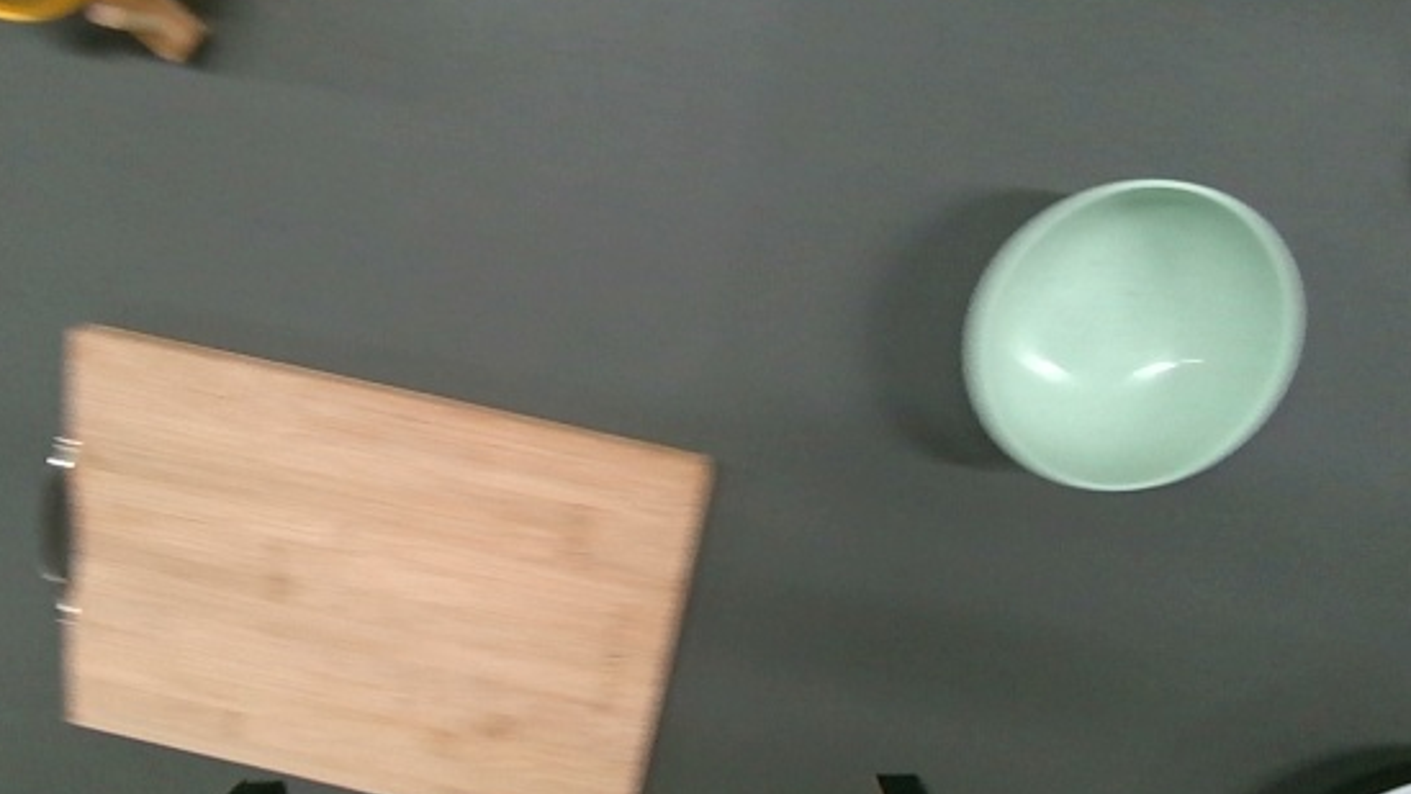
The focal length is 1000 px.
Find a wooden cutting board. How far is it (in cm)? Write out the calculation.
Pixel: (373, 589)
Edge pixels: (72, 522), (672, 654)
Size in the image = √((672 − 72)² + (654 − 522)²) = 614 px
Real size ≈ 33.4 cm
Depth = focal length × real size / size in the image = 1000 × 33.4 / 614 = 54.4 cm
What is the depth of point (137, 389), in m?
0.512
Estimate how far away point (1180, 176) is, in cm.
45.0
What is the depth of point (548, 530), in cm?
51.3
